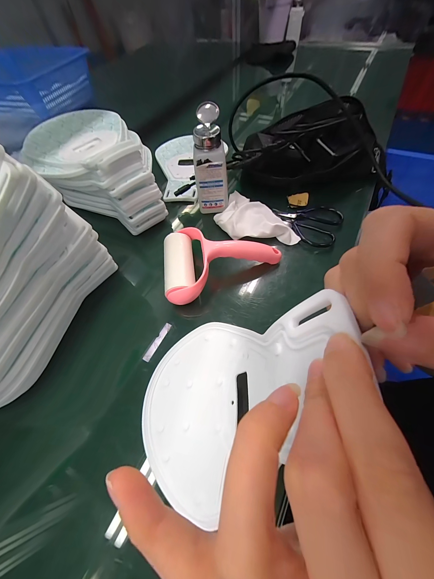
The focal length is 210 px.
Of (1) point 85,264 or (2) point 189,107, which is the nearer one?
(1) point 85,264

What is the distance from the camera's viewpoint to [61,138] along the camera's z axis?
0.382 metres

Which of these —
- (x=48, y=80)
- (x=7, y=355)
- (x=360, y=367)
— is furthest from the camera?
(x=48, y=80)

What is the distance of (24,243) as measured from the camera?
208 millimetres

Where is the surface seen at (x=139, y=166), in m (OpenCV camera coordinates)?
(-0.115, -0.181, 0.316)

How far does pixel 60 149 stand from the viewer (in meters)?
0.368

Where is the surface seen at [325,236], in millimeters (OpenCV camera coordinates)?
(182, -87, 356)

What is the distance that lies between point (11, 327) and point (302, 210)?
17.54 inches

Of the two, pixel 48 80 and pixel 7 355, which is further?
pixel 48 80

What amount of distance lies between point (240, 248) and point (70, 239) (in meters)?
0.210

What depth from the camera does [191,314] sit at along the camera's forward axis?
33.1 cm

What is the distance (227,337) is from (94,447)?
1.205 meters

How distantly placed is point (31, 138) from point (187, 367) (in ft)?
1.567

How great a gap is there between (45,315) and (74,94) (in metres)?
0.768

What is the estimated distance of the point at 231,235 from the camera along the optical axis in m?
0.360

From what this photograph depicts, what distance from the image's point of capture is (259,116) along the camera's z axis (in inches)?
45.41

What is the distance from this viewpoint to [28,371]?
0.855ft

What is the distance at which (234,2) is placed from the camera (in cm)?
86.0

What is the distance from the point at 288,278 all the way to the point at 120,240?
370mm

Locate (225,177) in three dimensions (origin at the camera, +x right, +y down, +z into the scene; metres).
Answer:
(0.013, -0.180, 0.348)

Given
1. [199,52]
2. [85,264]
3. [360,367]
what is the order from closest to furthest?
[360,367] → [85,264] → [199,52]

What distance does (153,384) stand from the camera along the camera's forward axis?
25.8 centimetres

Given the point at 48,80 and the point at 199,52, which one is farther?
the point at 199,52
